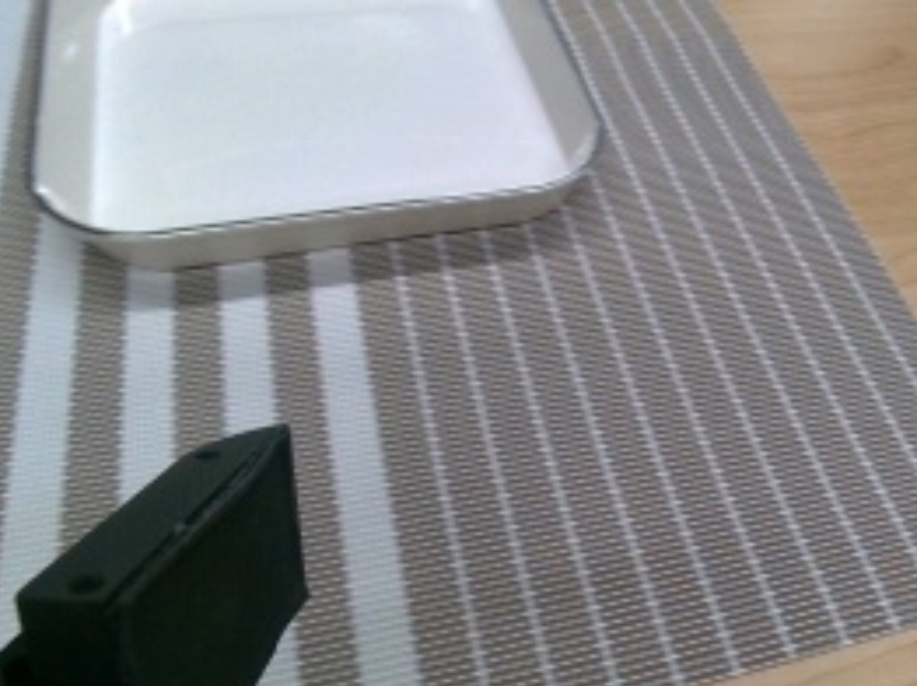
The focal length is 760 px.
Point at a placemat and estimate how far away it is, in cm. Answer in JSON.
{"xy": [621, 404], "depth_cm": 18.9}
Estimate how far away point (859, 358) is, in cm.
20.4
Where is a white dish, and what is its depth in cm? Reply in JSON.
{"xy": [264, 127], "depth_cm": 22.9}
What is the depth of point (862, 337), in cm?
20.8
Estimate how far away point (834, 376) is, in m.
0.200
